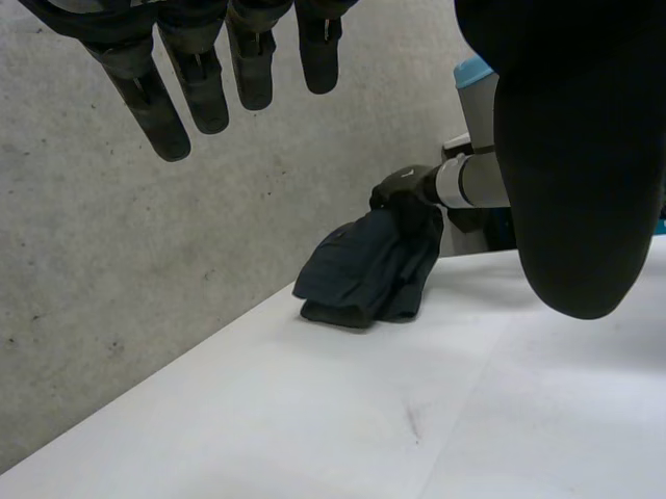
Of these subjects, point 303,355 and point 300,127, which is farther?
point 300,127

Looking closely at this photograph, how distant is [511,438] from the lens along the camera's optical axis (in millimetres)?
305

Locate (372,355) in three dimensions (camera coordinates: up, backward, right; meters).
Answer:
(-0.124, -0.494, 0.046)

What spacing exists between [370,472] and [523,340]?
21.1 cm

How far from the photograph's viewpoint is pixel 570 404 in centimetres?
31.7

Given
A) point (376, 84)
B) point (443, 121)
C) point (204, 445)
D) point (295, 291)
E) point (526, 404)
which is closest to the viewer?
point (526, 404)

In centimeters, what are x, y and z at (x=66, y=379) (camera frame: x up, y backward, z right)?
(-18.7, -59.6, -39.4)

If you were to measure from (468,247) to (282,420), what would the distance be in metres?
1.55

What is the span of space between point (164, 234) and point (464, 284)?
0.52m

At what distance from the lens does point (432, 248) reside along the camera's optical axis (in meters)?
0.59

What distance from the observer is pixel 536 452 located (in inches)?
11.22

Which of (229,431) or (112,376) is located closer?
(229,431)

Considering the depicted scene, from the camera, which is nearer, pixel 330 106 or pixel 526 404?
pixel 526 404

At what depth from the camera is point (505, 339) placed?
432 millimetres

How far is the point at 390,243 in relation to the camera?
60.1cm

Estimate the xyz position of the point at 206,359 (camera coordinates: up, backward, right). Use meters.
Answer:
(-0.175, -0.670, -0.209)

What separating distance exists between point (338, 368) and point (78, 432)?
38.9 cm

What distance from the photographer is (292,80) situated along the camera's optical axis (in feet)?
3.41

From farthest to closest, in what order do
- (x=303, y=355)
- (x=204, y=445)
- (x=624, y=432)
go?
1. (x=303, y=355)
2. (x=204, y=445)
3. (x=624, y=432)

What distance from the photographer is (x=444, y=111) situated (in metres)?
1.75

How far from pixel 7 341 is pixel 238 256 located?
0.41m

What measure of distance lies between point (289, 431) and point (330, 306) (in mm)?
240

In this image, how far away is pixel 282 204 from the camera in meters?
0.97
